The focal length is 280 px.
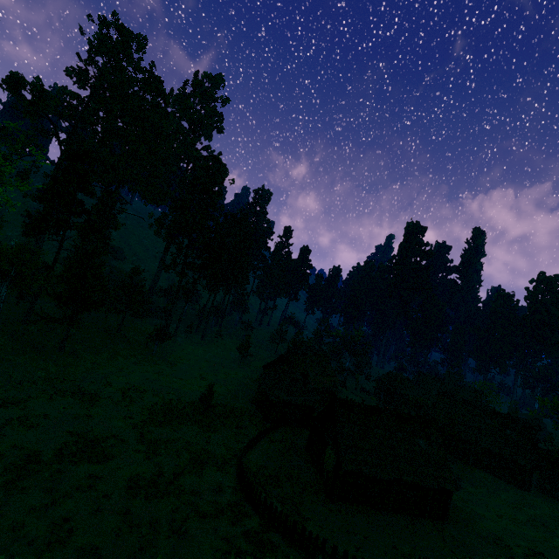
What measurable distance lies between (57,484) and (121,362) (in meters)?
23.1

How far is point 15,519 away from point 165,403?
17.7m

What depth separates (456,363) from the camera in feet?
247

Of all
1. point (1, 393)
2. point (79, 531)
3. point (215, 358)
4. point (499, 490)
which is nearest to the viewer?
point (79, 531)

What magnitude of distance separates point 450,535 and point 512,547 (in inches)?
194

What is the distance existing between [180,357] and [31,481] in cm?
3161

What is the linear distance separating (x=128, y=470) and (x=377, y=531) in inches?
803

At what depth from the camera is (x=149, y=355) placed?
44.3m

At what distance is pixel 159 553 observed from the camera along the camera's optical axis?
14508 millimetres

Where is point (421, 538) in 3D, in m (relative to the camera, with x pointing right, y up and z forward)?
(11.98, -21.86, 23.59)

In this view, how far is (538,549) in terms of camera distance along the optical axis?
79.7ft

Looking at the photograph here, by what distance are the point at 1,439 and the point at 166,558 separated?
49.3 ft

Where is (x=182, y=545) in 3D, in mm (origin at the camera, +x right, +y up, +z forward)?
(-5120, -14110, 14828)

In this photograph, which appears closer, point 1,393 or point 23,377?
point 1,393

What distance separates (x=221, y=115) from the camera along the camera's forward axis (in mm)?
69062

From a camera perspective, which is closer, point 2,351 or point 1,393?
point 1,393

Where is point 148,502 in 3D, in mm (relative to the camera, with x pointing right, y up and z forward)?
(-8344, -14260, 17859)

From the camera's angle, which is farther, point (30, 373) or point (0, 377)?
point (30, 373)

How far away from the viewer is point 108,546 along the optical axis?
1437cm

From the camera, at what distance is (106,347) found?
40438mm

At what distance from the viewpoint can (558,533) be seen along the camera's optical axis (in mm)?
26891

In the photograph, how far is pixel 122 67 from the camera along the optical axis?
5191 centimetres

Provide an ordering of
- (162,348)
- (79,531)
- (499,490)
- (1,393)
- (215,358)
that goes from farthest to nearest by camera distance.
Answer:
(215,358) → (162,348) → (499,490) → (1,393) → (79,531)
